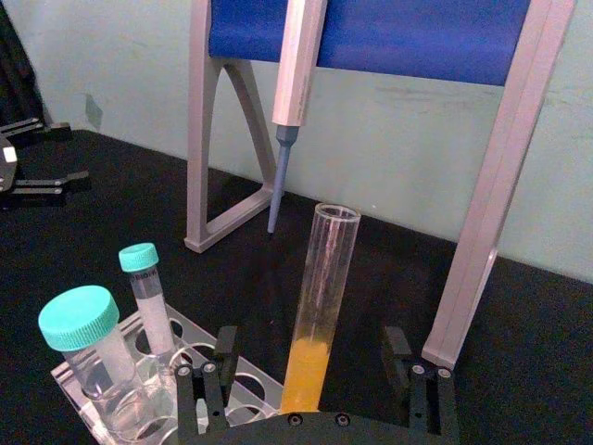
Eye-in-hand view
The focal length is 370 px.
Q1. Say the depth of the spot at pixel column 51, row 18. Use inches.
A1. Somewhere near 27.0 in.

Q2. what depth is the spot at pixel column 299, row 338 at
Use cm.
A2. That's 16.1 cm.

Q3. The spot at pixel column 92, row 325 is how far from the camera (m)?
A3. 0.173 m, roughly.

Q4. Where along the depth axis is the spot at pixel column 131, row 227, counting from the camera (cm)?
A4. Looks like 47.7 cm.

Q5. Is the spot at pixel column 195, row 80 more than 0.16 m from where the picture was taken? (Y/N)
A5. Y.

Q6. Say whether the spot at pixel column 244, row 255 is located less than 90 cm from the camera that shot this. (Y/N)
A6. Y.

